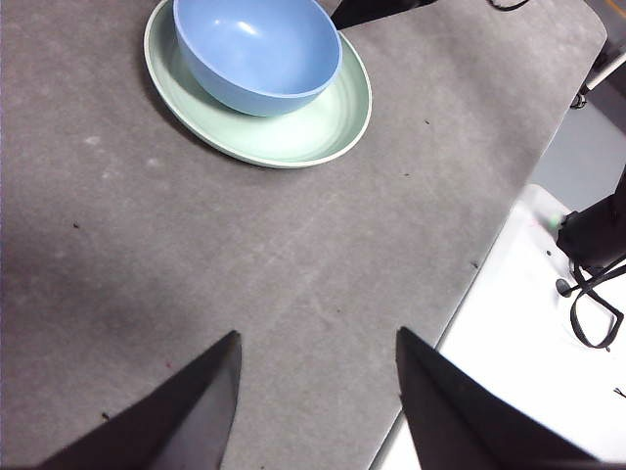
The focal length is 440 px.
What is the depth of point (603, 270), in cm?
44.5
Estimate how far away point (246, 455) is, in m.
0.28
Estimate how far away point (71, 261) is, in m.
0.28
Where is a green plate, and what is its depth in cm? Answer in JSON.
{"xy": [309, 136], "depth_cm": 40.3}
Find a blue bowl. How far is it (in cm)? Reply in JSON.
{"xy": [264, 56], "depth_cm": 41.9}
